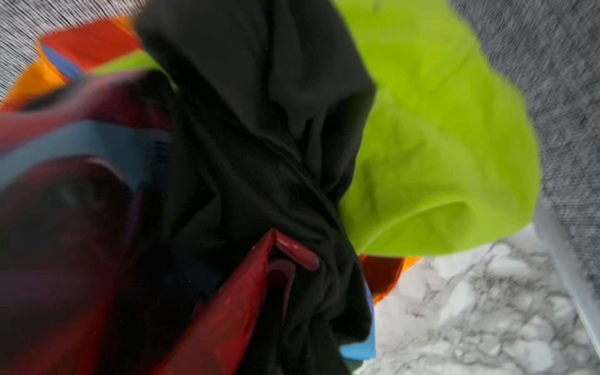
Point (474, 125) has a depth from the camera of 11.1 cm.
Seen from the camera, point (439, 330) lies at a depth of 18.1 cm.
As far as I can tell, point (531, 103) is 23.0 cm from the camera.
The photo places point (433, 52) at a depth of 11.5 cm.
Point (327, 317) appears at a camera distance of 6.8 cm.
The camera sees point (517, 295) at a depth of 18.3 cm.
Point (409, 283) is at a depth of 18.8 cm.
